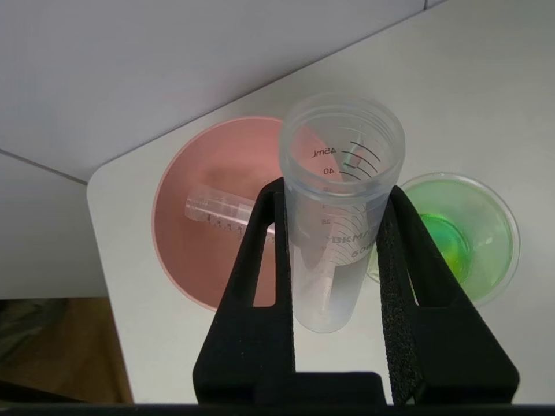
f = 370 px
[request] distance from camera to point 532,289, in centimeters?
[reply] Approx. 28.7 cm
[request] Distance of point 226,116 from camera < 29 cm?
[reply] No
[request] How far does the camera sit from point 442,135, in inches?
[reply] Approx. 13.0 in
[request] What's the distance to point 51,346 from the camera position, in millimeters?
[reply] Approx. 1248 mm
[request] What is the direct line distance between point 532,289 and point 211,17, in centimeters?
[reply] Approx. 32.9 cm
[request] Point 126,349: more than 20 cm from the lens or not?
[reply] Yes
